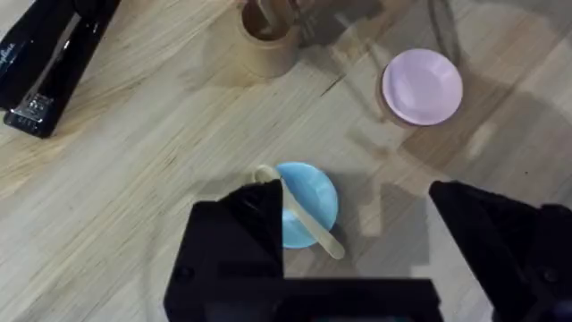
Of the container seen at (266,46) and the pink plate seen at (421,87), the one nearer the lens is the container.
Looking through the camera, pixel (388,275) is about 30.1 centimetres away.
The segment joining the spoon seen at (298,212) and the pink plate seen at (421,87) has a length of 17.9 centimetres.
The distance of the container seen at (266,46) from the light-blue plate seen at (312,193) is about 13.7 centimetres.
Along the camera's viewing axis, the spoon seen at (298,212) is 29.0 centimetres out.
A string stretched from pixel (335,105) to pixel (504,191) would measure 18.4 centimetres.
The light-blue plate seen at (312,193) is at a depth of 30.6 centimetres.
